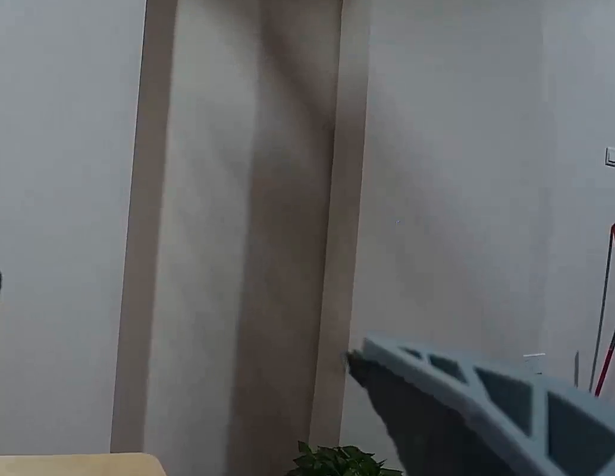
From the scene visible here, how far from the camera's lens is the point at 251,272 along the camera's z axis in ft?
6.634

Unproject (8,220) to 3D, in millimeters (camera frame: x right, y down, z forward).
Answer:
(-782, -34, 1425)

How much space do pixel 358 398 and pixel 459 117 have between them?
1.050 m

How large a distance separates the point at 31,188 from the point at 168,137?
0.513 metres

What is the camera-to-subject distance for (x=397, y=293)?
2.100 meters

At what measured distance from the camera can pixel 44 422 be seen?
1539 millimetres

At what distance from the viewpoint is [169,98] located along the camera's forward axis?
181.1cm

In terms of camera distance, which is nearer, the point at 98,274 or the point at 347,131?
the point at 98,274

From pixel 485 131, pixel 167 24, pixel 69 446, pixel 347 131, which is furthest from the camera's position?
pixel 485 131

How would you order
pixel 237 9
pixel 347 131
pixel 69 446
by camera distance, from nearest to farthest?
pixel 69 446 → pixel 237 9 → pixel 347 131

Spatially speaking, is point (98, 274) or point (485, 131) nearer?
point (98, 274)

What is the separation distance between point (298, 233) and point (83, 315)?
837 millimetres

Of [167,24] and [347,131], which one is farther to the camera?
[347,131]

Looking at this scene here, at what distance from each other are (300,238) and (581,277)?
1538 mm

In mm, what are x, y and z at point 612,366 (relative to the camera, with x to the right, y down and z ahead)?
(1543, 650, 3096)

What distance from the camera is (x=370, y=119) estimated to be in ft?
6.510

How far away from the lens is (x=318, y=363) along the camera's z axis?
2158 mm

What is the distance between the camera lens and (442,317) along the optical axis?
7.266 feet

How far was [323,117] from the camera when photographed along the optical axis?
6.933 ft

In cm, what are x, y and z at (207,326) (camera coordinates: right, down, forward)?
(-32.0, 30.6, 195.5)

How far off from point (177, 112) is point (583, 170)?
1.989 meters

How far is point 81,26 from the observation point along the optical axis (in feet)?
4.817

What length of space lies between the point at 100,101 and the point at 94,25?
21.7 centimetres
